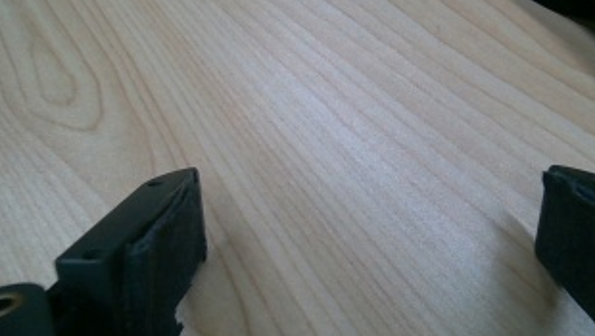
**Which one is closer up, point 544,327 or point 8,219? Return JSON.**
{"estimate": "point 544,327"}

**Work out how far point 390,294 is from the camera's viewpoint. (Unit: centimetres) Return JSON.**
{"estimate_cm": 9.6}

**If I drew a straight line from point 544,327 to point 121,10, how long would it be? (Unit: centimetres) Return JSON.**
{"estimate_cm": 15.5}

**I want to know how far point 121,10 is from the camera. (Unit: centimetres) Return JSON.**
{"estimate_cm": 14.5}

